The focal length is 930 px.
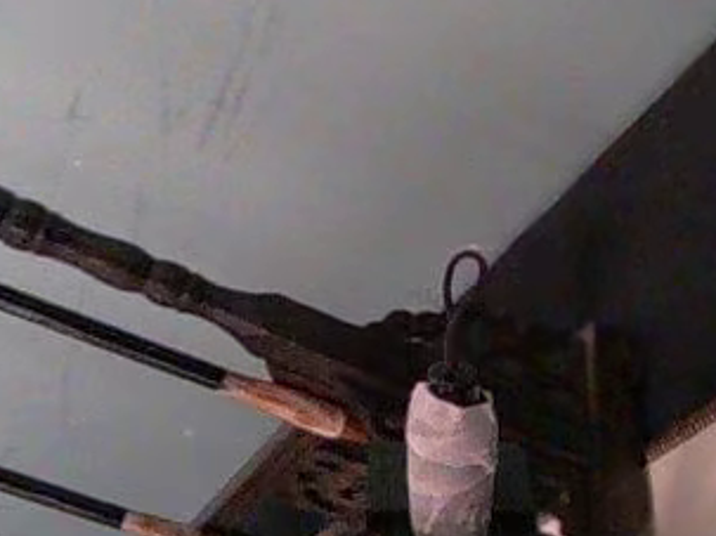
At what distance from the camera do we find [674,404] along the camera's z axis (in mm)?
303

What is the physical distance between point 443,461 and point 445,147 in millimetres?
297

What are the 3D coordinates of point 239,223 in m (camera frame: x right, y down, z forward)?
(-0.062, -0.025, 0.497)

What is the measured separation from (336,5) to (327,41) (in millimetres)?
19

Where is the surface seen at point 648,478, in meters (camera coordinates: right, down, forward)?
(0.093, 0.067, 0.301)

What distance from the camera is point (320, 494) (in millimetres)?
348

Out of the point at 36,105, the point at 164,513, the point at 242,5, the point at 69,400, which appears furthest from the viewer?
the point at 164,513

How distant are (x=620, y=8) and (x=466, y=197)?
0.130m

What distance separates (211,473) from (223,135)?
0.368 meters

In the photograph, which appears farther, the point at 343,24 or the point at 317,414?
the point at 343,24

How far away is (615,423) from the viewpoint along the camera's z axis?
0.307 m

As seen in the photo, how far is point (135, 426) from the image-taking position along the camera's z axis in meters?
0.694

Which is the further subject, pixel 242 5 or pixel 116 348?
pixel 242 5

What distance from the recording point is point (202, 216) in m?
0.496

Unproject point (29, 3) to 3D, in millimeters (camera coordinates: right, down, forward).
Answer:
(-141, -114, 397)

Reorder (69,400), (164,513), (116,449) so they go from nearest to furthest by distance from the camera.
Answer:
(69,400) < (116,449) < (164,513)

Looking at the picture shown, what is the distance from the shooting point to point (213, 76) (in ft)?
1.369

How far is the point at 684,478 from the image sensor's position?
0.937 feet

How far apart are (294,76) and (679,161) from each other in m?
0.169

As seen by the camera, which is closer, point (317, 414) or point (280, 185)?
point (317, 414)

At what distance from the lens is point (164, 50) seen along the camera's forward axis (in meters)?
0.409

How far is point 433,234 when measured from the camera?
1.587 ft

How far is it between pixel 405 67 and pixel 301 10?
51 millimetres
